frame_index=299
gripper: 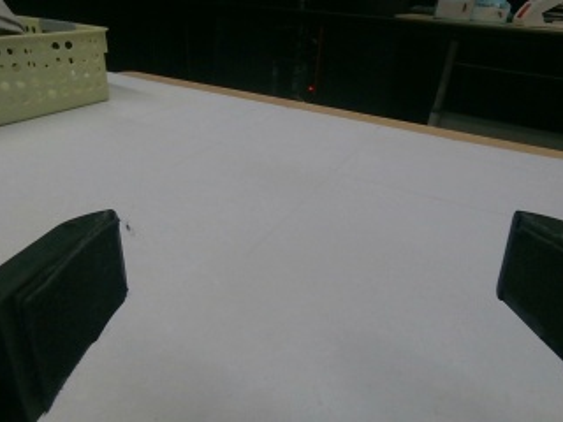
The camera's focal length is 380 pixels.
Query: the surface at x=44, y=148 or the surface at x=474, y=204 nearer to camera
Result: Pretty sure it's the surface at x=474, y=204.
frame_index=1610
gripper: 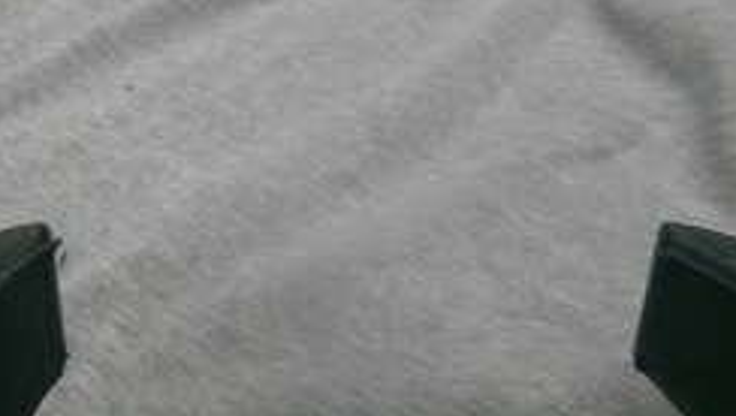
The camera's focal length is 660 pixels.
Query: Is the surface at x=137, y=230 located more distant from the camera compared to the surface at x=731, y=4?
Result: No
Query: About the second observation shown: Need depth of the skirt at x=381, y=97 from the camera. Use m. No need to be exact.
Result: Around 0.20 m.
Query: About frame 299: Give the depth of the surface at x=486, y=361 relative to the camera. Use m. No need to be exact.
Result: Somewhere near 0.17 m.
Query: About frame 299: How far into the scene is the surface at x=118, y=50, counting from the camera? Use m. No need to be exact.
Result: Roughly 1.24 m from the viewpoint.
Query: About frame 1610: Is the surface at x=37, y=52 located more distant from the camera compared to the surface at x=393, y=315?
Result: Yes
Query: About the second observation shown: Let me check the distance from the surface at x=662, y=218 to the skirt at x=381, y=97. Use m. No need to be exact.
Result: It's about 0.08 m.
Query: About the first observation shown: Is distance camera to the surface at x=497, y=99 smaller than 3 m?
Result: Yes
